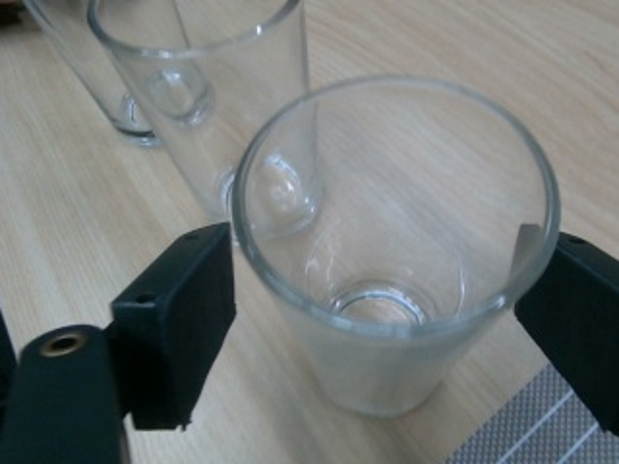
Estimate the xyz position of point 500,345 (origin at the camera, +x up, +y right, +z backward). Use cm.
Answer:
(-4.7, 7.9, -16.9)

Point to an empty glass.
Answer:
(395, 240)

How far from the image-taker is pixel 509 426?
15.3 cm

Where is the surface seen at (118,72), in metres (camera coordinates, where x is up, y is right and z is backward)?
(0.046, -0.054, -0.123)

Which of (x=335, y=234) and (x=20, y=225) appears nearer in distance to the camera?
(x=335, y=234)

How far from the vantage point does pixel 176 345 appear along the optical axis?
7.2 centimetres

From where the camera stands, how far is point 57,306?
198mm

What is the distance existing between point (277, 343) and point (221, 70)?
0.112 meters

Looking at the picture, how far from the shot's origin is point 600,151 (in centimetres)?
21.4

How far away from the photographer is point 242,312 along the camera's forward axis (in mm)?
188

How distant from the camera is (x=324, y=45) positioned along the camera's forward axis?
0.282m

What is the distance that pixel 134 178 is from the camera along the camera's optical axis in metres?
0.234

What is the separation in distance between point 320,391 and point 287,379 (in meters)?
0.014

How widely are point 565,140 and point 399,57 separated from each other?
0.114m

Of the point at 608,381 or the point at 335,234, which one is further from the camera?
the point at 335,234

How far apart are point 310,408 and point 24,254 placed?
0.161 m

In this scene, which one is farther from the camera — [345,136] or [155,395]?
[345,136]

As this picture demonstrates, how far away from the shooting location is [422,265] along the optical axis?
153mm
